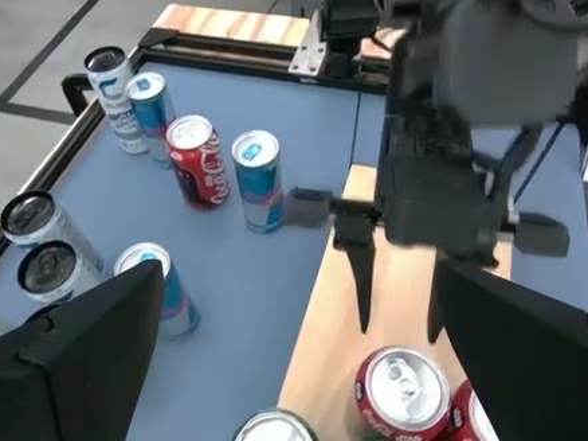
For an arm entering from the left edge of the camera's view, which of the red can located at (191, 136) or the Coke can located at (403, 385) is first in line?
the red can

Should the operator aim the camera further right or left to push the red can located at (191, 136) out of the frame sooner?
right

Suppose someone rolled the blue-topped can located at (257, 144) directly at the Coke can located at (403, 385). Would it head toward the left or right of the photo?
right

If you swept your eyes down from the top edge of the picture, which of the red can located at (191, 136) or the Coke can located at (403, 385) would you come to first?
the red can

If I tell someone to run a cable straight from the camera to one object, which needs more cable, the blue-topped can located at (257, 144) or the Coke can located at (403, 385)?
the blue-topped can

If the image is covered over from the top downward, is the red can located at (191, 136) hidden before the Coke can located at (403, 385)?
yes

